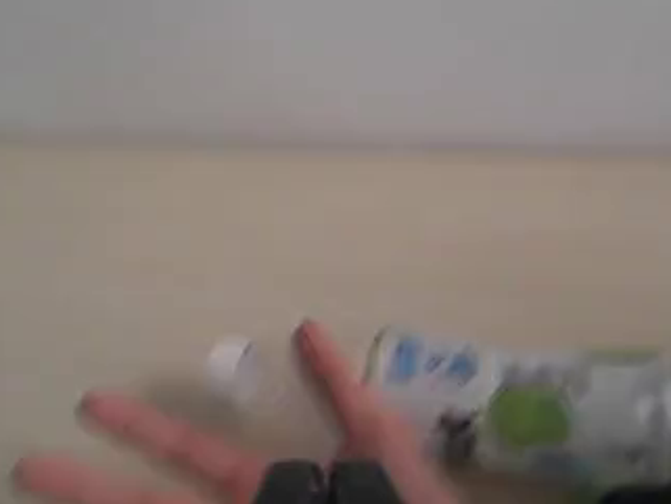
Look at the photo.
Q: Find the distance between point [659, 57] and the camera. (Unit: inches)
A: About 25.1 inches.
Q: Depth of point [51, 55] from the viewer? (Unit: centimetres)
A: Roughly 71.1 centimetres from the viewpoint.
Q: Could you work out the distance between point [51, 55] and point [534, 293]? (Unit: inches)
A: It comes to 14.5 inches.
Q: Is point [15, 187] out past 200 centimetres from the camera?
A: Nope
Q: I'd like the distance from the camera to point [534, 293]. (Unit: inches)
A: Depth: 23.7 inches.
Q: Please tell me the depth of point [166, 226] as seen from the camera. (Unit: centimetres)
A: 68.4 centimetres from the camera.
